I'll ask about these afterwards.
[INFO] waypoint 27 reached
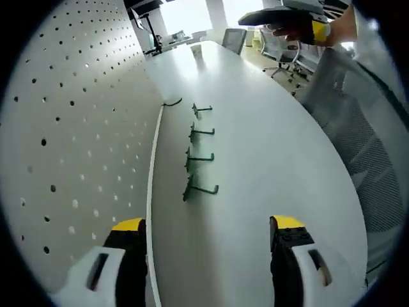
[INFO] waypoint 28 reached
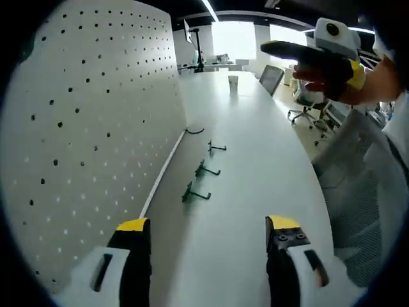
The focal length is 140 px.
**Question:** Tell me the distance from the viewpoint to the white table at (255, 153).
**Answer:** 309 mm

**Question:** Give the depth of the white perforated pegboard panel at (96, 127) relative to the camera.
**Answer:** 116 mm

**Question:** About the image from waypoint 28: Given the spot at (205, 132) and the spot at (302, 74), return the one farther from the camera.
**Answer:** the spot at (205, 132)

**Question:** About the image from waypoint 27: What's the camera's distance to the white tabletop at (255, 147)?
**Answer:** 217 mm

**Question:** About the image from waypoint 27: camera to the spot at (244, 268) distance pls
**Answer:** 120 mm

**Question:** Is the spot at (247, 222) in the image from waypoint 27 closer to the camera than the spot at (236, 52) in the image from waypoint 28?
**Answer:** yep

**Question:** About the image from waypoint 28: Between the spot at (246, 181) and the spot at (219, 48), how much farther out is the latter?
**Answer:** 3626 mm

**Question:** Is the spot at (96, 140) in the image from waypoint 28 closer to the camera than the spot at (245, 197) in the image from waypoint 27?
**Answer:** yep

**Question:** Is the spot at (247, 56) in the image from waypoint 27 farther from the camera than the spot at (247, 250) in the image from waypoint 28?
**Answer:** yep

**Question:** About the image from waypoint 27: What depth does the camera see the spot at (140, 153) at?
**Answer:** 207 mm

